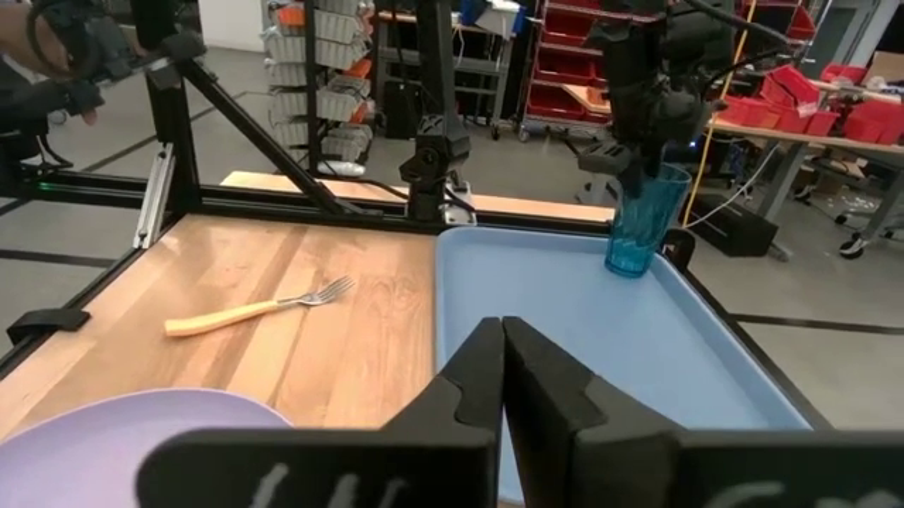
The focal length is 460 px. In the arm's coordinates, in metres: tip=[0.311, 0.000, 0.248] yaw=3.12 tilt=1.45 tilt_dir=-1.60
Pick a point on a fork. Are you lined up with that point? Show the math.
Fork: at (195, 325)
Going straight down, the gripper lands: below the picture
Error right in the picture ~ -0.239 m
Error up in the picture ~ 0.274 m
Picture right, in the arm's axes = (cos(yaw), sin(yaw)) = (cos(3.12), sin(3.12)) = (-1.000, 0.022)
Picture up, in the arm's axes = (-sin(yaw), cos(yaw)) = (-0.022, -1.000)
Move = error right * picture right + error up * picture up = -0.239 * (-1.000, 0.022) + 0.274 * (-0.022, -1.000) = (0.233, -0.279) m
Goal = tip + move = (0.311, 0.000) + (0.233, -0.279) = (0.544, -0.279) m
Distance to move = sqrt(0.233**2 + (-0.279)**2) = 0.363 m
Lined up (within 0.02 m)? 0.363 >= 0.02, so no
